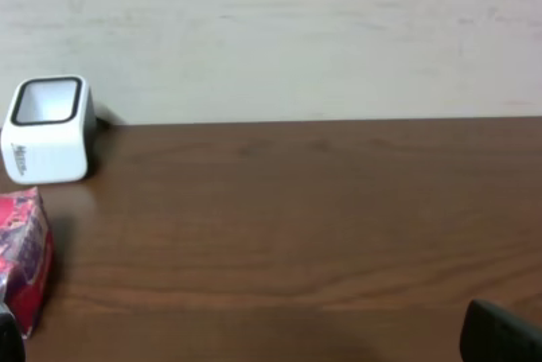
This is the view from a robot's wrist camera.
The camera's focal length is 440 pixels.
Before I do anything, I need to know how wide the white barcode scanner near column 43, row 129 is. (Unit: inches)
roughly 3.6 in
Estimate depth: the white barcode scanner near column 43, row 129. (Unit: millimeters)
roughly 460 mm
